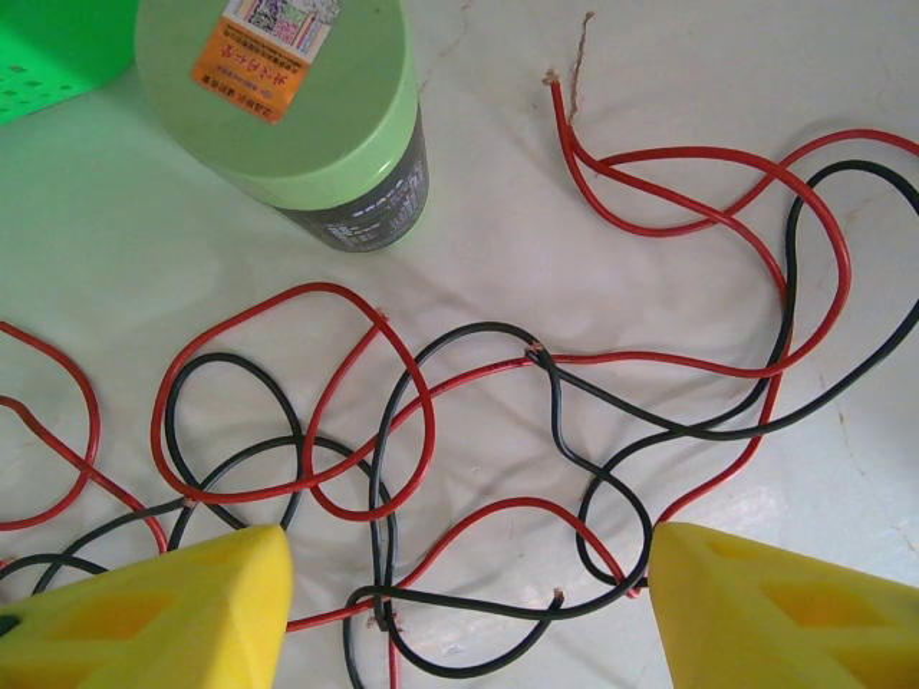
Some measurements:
How much left-right adjustment before the fingers are lined up with the small green-lidded jar at (339, 165) in centimetres?
2.4 centimeters to the left
Measure the gap from the fingertips to the green basket at (62, 46). (Unit: centimetres)
~17.8 centimeters
What is the depth value of the small green-lidded jar at (339, 165) in centimetres?
~10.4 centimeters
